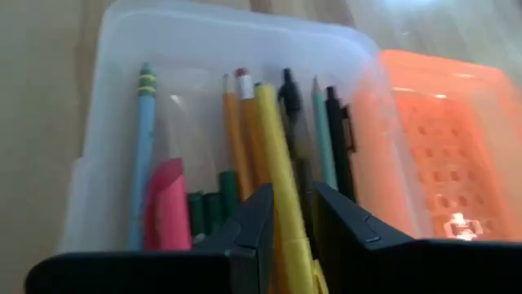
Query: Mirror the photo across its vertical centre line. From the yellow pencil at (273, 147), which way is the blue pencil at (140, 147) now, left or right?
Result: right
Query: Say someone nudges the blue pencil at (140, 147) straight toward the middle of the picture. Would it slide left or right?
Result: right
